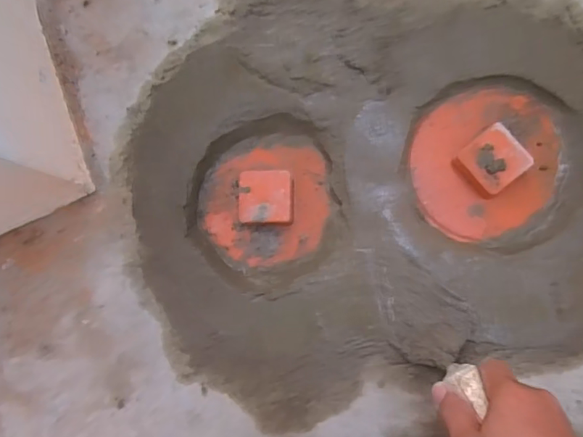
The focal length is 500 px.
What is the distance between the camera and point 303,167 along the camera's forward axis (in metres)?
0.561

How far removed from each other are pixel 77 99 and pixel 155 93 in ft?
0.302

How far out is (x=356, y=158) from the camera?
1.766 ft

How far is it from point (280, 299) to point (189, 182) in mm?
167

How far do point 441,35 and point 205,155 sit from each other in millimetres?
290

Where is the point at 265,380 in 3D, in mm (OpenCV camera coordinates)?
(-28, 170, 518)

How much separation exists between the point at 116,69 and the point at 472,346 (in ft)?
1.633

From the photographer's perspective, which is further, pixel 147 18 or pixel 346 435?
pixel 147 18

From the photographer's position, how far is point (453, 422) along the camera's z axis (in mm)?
382

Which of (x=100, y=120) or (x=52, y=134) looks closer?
(x=52, y=134)

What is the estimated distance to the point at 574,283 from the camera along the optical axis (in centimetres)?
49.3

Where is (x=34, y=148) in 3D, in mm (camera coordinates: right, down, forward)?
(-243, -66, 471)

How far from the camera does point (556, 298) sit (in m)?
0.494

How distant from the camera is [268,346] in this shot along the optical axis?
0.521 m

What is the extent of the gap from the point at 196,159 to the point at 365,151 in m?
0.189

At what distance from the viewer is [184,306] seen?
535mm

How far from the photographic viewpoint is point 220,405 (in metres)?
0.521

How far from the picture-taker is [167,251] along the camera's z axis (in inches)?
21.60

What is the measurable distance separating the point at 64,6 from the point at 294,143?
325mm

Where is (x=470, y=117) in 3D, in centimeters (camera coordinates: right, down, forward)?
(19.3, -10.8, 53.9)

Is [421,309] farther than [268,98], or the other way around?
[268,98]
